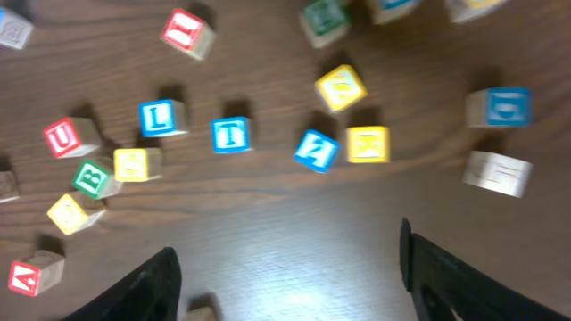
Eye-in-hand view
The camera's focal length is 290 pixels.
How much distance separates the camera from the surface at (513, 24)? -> about 257 millimetres
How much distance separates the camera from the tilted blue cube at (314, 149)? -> about 251 millimetres
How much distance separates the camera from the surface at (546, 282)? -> about 272 millimetres
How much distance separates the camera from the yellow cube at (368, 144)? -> about 247 millimetres
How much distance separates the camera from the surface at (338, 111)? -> about 276 millimetres
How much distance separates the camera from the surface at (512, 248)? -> about 272 millimetres
